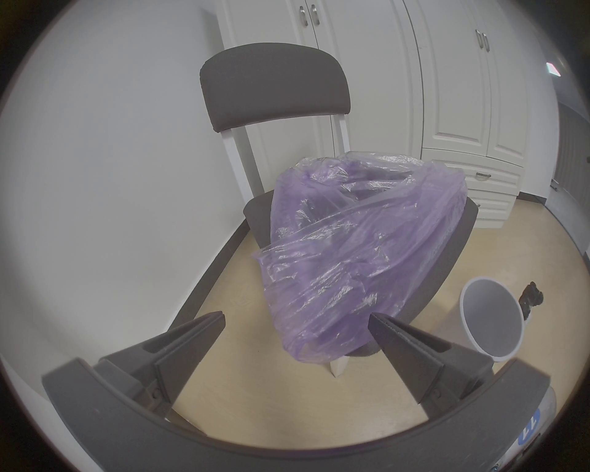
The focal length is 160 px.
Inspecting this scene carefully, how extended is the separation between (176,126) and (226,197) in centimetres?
45.5

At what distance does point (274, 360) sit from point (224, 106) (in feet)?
2.308

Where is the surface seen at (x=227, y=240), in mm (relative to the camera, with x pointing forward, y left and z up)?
(870, 384, -23)

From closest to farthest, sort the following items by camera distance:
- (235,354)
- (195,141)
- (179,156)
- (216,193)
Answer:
(235,354) < (179,156) < (195,141) < (216,193)

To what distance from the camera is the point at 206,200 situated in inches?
28.07

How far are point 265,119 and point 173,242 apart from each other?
56.2 cm

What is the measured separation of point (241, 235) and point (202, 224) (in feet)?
1.085

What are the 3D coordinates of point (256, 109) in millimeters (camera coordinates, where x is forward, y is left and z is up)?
(280, 82, 274)

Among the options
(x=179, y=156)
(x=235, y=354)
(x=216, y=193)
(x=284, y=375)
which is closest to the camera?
(x=284, y=375)

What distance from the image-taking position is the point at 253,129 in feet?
2.138

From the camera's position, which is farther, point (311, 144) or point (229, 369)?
point (311, 144)

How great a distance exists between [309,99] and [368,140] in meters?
0.391

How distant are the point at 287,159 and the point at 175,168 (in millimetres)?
503

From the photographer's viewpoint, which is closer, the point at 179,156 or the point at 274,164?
the point at 179,156

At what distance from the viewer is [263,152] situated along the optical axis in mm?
718

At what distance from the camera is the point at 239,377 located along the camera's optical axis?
15.82 inches

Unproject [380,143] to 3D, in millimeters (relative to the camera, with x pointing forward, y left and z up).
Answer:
(573, -368, 402)

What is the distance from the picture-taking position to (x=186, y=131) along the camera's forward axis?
21.45 inches

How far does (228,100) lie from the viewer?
0.246 meters

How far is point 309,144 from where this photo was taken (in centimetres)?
65.5

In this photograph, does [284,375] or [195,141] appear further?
[195,141]

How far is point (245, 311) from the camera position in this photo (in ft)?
1.994

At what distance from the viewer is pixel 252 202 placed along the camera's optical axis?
36.0cm
